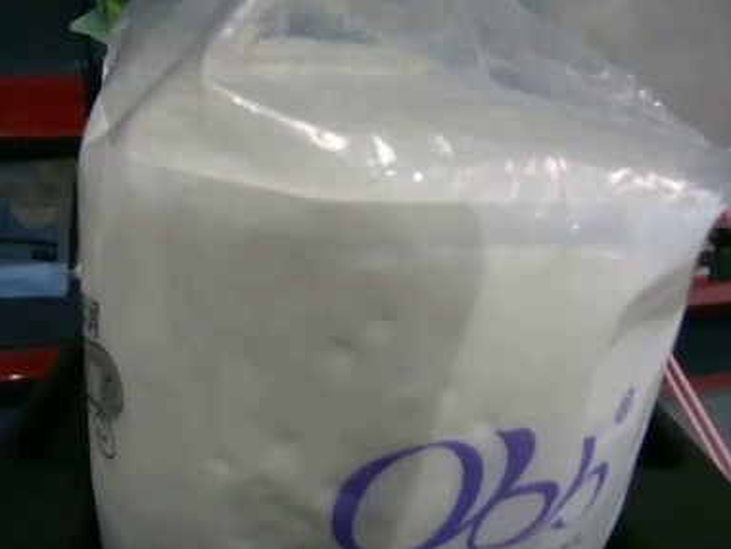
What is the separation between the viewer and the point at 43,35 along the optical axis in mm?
396

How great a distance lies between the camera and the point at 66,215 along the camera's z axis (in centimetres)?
73.2

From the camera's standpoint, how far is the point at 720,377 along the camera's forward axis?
1536 millimetres

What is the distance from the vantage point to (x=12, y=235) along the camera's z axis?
0.70 meters

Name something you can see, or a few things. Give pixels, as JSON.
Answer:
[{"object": "roll pack", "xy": [409, 317]}]

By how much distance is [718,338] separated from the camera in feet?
5.09
